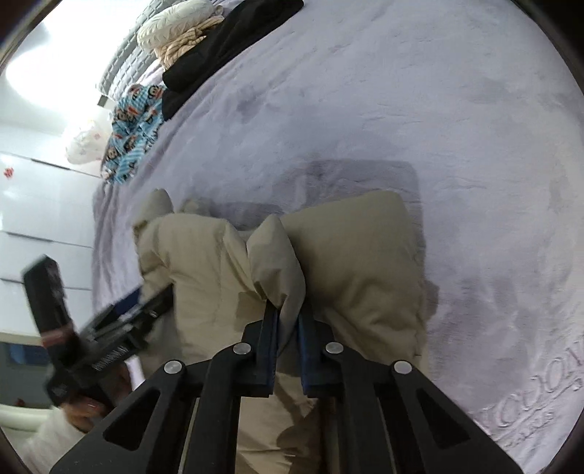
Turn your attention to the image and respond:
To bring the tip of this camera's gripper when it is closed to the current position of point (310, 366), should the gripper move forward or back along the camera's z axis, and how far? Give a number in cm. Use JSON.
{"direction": "back", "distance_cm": 5.9}

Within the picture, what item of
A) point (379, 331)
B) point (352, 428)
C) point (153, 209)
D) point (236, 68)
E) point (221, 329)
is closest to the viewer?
point (352, 428)

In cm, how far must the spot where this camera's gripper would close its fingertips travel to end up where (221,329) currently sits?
4.6

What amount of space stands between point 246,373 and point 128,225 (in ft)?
2.087

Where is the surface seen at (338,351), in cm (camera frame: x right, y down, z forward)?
(1.9, 3.7, 7.4)

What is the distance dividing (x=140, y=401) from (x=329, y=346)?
0.070m

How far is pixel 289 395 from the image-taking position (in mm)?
105

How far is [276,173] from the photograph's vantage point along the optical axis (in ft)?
0.769

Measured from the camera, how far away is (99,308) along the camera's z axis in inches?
26.71

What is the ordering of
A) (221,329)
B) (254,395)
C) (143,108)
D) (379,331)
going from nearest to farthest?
(254,395) → (379,331) → (221,329) → (143,108)

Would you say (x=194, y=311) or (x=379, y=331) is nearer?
(x=379, y=331)

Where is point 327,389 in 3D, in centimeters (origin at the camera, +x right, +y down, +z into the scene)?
(1.4, 4.7, 6.3)

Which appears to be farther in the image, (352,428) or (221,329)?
(221,329)

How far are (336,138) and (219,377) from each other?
213 mm

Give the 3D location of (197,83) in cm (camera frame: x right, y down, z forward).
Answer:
(-22.2, -41.2, 41.5)

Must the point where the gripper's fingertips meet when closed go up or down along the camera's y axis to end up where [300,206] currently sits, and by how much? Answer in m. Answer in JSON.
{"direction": "up", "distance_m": 0.076}

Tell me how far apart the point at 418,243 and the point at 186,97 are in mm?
589

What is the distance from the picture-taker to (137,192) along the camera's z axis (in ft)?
1.655

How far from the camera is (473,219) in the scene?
119mm

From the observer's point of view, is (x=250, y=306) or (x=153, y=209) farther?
(x=153, y=209)

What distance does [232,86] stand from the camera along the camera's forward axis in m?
0.332

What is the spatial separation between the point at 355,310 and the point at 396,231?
51 millimetres

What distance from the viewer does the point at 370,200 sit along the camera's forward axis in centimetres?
12.8

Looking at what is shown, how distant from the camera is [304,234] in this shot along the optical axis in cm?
13.2

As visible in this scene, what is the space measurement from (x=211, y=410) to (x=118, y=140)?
2.962 feet

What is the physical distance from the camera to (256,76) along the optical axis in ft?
0.977

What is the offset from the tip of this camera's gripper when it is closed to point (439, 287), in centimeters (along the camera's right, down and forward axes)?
(10.6, -0.9, 0.0)
